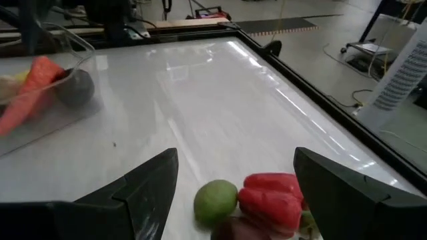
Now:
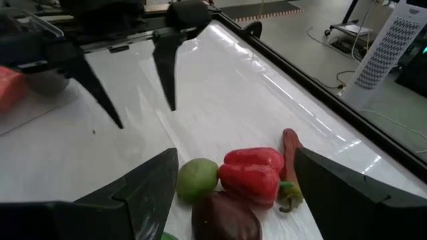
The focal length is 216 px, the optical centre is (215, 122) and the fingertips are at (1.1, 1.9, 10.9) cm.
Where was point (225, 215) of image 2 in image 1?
out of view
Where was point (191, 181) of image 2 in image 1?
[210, 204]
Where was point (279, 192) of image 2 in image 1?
[300, 222]
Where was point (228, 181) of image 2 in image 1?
[248, 207]
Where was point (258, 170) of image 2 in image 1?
[280, 198]
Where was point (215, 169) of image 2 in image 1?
[235, 193]
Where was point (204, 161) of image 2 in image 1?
[224, 183]
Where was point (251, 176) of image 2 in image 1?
[273, 203]
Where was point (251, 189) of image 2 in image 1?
[273, 217]
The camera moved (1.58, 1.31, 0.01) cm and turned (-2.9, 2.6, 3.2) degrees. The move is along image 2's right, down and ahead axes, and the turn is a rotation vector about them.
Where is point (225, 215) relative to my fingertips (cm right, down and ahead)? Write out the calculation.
In image 1: out of view, so can't triangulate
Estimated depth ≈ 20.1 cm
Right of the camera = (x − centre x) × depth / focal length = (225 − 215) × 20.1 / 216 = 0.9 cm
Down from the camera = (y − centre y) × depth / focal length = (215 − 122) × 20.1 / 216 = 8.7 cm
Offset = (right, down, depth) − fingertips = (0.9, 8.7, 20.1) − (1.1, 1.9, 10.9) = (-0.2, 6.8, 9.2) cm
Is that point where the fingertips would close? no
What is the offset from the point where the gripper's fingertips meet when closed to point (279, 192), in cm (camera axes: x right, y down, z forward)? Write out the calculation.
In image 1: (300, 222)
Lens distortion: small
Without the rotation = (300, 222) rotated by (2.9, -2.6, -3.2) degrees = (292, 203)
Shift in x = 292 − 279 = 13 px
Pixels from centre = 292 − 215 = 77 px
Depth = (focal length × move right − pixels from centre × move ahead) / shift = (216 × 1.58 − 77 × 0.01) / 13 = (341.28 − 0.77) / 13 = 340.51 / 13 = 26.2 cm
Right of the camera = (x − centre x) × depth / focal length = (279 − 215) × 26.2 / 216 = 7.8 cm
Down from the camera = (y − centre y) × depth / focal length = (192 − 122) × 26.2 / 216 = 8.5 cm
Offset = (right, down, depth) − fingertips = (7.8, 8.5, 26.2) − (1.1, 1.9, 10.9) = (6.7, 6.6, 15.3) cm
Is that point where the fingertips would close? no
